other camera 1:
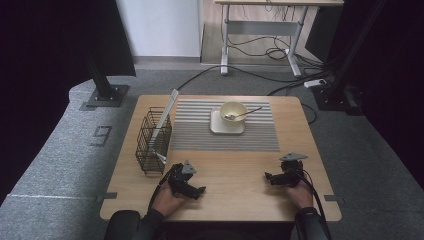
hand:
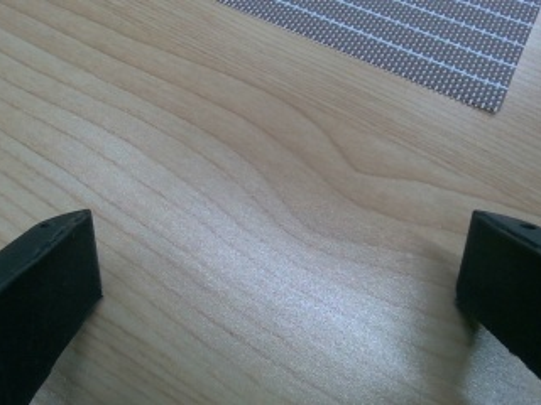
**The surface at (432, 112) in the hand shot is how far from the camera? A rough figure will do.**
126 mm

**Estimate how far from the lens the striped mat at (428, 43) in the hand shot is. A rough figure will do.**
140 mm

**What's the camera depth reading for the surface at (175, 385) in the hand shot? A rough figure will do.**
84 mm

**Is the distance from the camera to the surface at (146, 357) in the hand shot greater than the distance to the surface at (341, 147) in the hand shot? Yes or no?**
no

